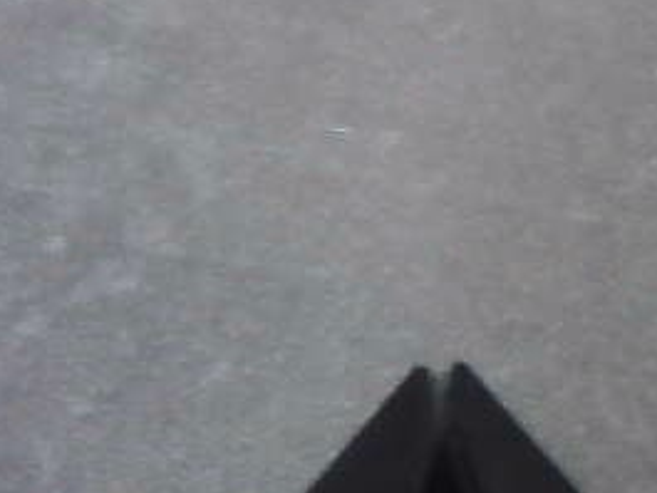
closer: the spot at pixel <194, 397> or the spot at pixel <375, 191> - The spot at pixel <194, 397>.
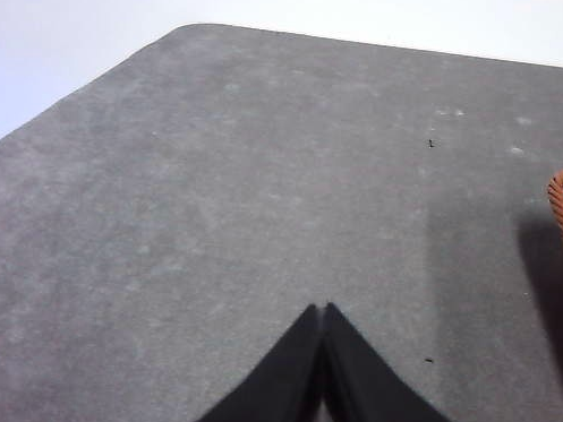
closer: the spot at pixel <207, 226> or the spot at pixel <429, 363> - The spot at pixel <429, 363>.
